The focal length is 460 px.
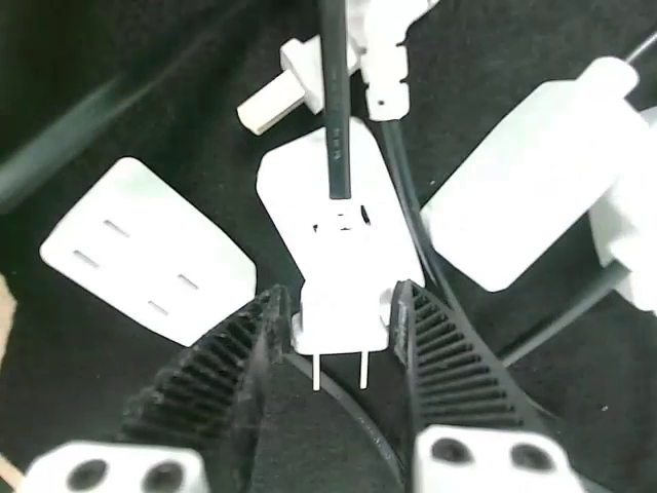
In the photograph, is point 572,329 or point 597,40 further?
point 572,329

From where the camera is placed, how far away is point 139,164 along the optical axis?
0.124 meters

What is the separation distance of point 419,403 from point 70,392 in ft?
0.421

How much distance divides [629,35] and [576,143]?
37mm

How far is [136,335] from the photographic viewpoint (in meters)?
0.151

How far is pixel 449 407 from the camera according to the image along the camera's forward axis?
3.41 inches

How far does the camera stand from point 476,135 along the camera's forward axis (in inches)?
5.03

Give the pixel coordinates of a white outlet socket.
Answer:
(149, 262)

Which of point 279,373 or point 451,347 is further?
point 279,373

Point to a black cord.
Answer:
(331, 92)

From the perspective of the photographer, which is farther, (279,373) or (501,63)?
(279,373)

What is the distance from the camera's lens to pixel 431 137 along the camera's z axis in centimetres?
12.8

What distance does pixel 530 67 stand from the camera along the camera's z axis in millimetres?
121

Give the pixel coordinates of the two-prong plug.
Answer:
(344, 267)

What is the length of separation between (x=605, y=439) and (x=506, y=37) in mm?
146

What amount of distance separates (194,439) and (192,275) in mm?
58

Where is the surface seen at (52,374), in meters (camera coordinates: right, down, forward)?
(-0.090, 0.045, 0.156)

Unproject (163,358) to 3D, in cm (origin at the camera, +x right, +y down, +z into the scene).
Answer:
(-5.2, 3.9, 15.4)

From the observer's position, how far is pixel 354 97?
0.124 metres

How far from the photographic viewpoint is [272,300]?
0.396 feet
